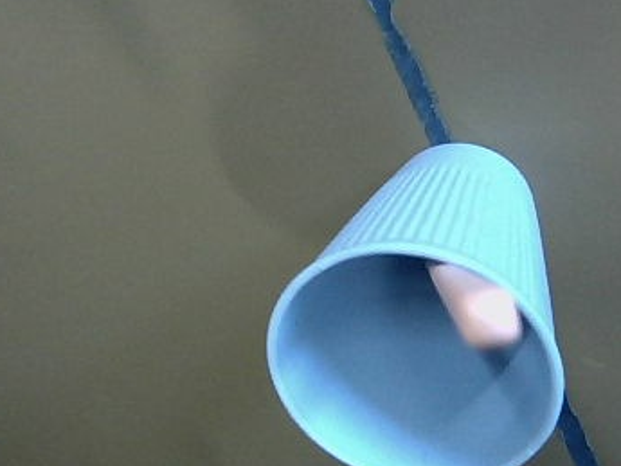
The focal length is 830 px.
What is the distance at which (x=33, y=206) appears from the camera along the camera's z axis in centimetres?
38.7

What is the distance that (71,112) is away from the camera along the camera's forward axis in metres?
0.356

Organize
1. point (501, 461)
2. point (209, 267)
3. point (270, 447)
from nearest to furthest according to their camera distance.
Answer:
point (501, 461) → point (209, 267) → point (270, 447)

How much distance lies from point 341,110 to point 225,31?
0.053m

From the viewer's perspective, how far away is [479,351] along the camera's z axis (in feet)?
0.946

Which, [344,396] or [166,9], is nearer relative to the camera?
[344,396]

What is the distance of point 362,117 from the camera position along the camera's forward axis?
1.033 ft

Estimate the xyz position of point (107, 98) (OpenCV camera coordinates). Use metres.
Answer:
(-0.084, -0.056, 0.346)

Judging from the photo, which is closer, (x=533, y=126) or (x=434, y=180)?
(x=434, y=180)

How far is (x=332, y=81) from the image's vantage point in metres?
0.312

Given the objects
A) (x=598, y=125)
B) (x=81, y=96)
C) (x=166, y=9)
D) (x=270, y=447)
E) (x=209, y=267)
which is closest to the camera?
(x=598, y=125)

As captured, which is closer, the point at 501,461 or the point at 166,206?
the point at 501,461

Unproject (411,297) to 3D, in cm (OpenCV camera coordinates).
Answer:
(3.8, 2.4, 30.9)

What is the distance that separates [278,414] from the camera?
403 millimetres

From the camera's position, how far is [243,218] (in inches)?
13.94

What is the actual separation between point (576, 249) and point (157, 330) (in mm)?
199

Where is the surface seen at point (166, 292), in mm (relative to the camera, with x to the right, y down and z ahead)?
(-67, 28, 388)

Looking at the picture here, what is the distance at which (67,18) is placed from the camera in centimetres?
33.4

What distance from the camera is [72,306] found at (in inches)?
16.17

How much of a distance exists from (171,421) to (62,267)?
0.321 ft

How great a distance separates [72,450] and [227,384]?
0.393 feet

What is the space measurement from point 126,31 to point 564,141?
6.78 inches

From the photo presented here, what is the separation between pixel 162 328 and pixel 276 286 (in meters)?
0.068
